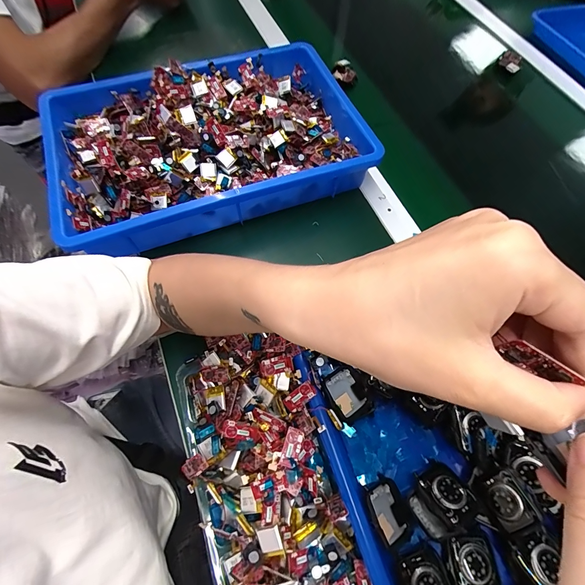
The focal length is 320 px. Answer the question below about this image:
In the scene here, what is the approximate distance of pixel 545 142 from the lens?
1.34 meters

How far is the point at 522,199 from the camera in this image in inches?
61.65

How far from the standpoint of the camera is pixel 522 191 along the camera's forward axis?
5.045 feet

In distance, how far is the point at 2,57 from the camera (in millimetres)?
476

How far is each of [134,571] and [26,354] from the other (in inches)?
6.84

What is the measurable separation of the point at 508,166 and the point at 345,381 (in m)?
1.65

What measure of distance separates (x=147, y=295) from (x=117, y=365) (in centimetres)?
55.2

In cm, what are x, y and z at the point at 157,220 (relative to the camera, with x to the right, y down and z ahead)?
(-14.0, -7.4, 33.2)

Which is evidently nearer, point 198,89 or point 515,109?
point 198,89

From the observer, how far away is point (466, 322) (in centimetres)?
10.8

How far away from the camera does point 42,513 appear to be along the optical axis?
18.5 centimetres

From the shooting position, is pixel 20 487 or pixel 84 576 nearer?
pixel 20 487

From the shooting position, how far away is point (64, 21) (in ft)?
1.93

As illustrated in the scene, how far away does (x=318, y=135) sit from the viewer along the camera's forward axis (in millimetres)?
419

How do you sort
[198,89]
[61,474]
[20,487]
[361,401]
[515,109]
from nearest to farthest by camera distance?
[20,487] → [61,474] → [361,401] → [198,89] → [515,109]

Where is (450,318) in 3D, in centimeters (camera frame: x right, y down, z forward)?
(5.3, 0.9, 10.8)

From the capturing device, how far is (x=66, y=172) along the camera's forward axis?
0.40 m

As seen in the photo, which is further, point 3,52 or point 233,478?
point 3,52

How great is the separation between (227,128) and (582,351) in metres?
0.40

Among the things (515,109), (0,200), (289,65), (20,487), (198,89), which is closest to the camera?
(20,487)

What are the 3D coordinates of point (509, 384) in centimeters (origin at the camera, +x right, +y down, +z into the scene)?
(7.5, 3.2, 11.1)

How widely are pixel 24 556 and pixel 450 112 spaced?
65.95 inches

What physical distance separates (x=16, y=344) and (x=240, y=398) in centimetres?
16.2
